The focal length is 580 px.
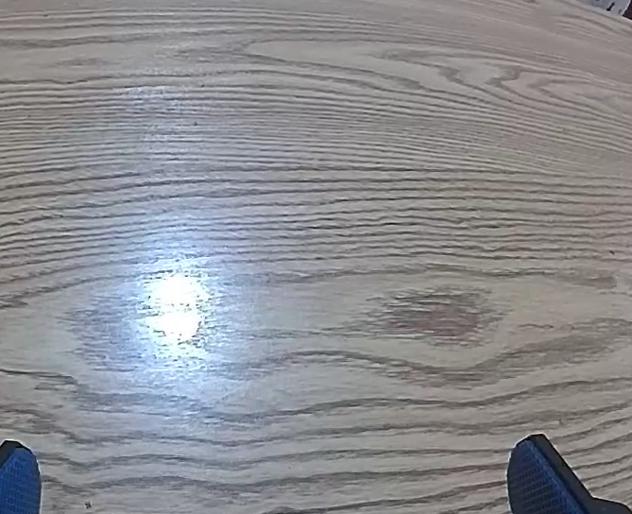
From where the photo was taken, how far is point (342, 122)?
0.285 metres

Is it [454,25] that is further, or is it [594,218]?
[454,25]

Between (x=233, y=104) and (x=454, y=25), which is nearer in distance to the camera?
(x=233, y=104)

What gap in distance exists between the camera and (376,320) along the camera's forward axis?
21.3 centimetres

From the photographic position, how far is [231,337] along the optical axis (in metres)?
0.194

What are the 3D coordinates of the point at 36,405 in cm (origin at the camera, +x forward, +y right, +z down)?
(16.0, -8.6, 4.6)

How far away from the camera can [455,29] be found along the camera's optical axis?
0.397 metres

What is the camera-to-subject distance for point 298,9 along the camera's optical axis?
13.99 inches

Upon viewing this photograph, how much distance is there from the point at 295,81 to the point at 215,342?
16.4 centimetres

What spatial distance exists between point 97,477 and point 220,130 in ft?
0.541

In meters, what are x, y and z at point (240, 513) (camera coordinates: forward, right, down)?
(0.157, -0.021, 0.075)

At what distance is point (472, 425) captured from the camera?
19.5cm

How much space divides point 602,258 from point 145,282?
221mm

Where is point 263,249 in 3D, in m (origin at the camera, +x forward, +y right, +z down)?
(0.222, -0.020, -0.003)

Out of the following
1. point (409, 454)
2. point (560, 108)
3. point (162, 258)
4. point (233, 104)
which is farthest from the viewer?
point (560, 108)

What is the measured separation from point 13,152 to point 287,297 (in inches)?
5.28

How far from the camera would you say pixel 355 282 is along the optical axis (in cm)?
22.2

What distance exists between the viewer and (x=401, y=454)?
18.2cm

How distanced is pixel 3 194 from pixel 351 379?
6.05 inches

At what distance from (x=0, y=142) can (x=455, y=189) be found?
0.212m

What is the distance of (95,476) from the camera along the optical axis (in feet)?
0.499

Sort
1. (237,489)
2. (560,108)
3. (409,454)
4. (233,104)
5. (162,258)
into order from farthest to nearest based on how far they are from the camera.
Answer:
1. (560,108)
2. (233,104)
3. (162,258)
4. (409,454)
5. (237,489)

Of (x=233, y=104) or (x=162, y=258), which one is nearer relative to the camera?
(x=162, y=258)
